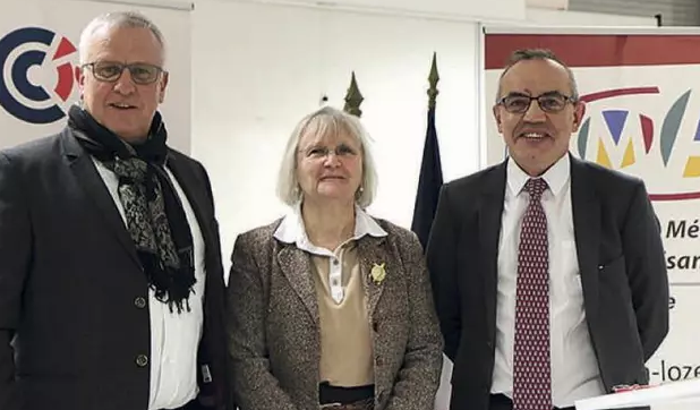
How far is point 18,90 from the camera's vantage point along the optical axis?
255cm

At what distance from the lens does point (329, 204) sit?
7.70 feet

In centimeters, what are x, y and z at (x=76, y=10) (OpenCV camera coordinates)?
(-80, -57, 263)

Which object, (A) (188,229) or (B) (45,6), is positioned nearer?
(A) (188,229)

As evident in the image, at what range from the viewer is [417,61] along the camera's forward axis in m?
4.63

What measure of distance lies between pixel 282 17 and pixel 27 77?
6.27 feet

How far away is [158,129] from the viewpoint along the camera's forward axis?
210 cm

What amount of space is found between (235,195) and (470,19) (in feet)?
5.03

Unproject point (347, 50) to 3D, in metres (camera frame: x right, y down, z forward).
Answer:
(-0.01, -0.76, 4.47)

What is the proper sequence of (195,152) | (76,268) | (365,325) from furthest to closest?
(195,152)
(365,325)
(76,268)

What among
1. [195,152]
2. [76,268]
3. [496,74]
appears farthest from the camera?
[195,152]

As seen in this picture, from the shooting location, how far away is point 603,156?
3.26m

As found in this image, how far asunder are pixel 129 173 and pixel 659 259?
1.37m

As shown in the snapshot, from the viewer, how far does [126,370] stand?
1876 millimetres

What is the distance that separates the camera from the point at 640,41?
10.8 feet

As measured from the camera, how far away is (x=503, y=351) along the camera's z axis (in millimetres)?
2290

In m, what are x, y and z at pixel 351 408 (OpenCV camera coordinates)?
(0.00, 0.49, 2.21)

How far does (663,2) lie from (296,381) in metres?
4.48

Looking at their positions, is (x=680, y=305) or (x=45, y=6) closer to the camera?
(x=45, y=6)

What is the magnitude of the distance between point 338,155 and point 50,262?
792 millimetres

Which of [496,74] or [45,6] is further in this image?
[496,74]

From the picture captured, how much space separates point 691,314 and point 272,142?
2005 mm

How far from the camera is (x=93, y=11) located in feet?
8.62
